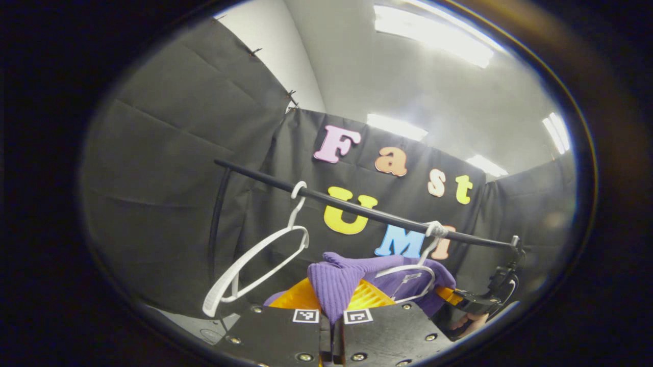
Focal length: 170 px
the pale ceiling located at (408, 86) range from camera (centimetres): 190.1
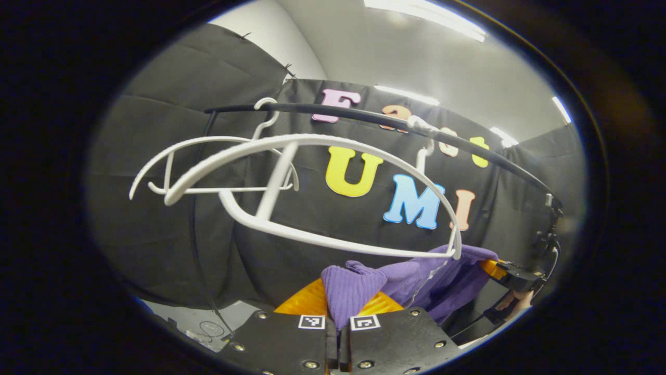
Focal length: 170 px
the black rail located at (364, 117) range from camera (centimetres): 21.9
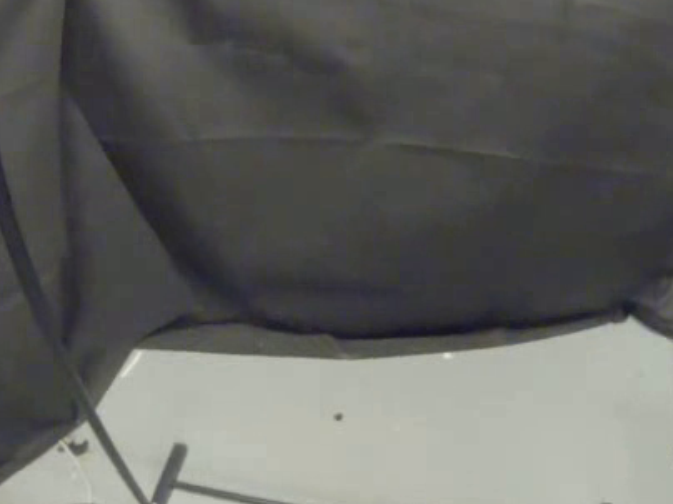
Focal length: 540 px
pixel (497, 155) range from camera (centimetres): 97.3
